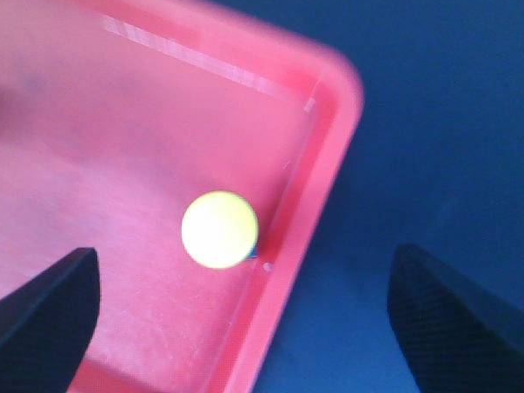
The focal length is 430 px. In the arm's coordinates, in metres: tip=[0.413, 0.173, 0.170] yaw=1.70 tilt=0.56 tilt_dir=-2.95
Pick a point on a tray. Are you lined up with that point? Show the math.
Tray: at (127, 97)
Spot straight below the gripper: (248, 264)
Error right in the image ≈ -0.096 m
Error up in the image ≈ 0.124 m
Image right, in the arm's axes = (cos(yaw), sin(yaw)) = (cos(1.70), sin(1.70)) = (-0.129, 0.992)
Image up, in the arm's axes = (-sin(yaw), cos(yaw)) = (-0.992, -0.129)
Move = error right × image right + error up × image up = -0.096 × (-0.129, 0.992) + 0.124 × (-0.992, -0.129) = (-0.111, -0.111) m
Goal = tip + move = (0.413, 0.173) + (-0.111, -0.111) = (0.302, 0.062) m
Length of the move = √((-0.111)² + (-0.111)²) = 0.157 m
Lined up (within 0.02 m)? 0.157 ≥ 0.02, so no
